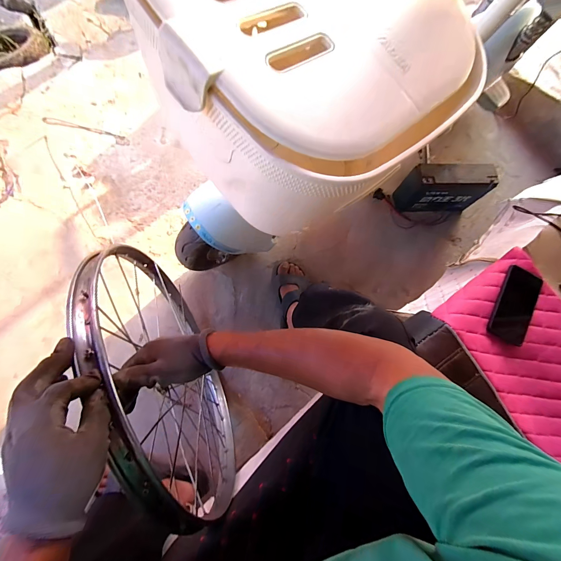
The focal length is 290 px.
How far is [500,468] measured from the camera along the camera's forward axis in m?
0.183

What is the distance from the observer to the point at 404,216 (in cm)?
98.7

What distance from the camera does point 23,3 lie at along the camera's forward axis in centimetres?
142.7

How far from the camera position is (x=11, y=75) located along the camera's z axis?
106.4 centimetres

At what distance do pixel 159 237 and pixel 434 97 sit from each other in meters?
0.845

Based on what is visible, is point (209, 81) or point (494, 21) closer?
point (209, 81)

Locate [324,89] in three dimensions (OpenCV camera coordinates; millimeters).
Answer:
(38, -163, 246)

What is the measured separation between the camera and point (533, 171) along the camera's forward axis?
1075 millimetres

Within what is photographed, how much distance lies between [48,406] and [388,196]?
3.409 feet

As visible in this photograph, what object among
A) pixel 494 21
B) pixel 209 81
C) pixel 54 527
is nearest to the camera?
pixel 209 81

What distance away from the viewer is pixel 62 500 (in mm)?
249

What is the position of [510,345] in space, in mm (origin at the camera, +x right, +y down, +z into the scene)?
(468, 132, 588)

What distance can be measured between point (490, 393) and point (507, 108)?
3.554 feet

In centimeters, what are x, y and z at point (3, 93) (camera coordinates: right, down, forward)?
(-99.7, -67.5, 104.1)

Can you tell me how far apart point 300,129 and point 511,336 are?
24.86 inches

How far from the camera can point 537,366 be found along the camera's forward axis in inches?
22.84

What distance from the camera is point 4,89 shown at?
104.1 cm

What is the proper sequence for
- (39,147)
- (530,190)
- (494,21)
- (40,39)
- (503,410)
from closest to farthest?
(503,410) < (494,21) < (530,190) < (39,147) < (40,39)

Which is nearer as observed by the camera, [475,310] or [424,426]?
[424,426]

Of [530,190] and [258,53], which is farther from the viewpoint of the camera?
[530,190]

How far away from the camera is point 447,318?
0.585 m

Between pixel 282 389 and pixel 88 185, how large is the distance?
90.5 cm

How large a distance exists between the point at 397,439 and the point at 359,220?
82.0 centimetres
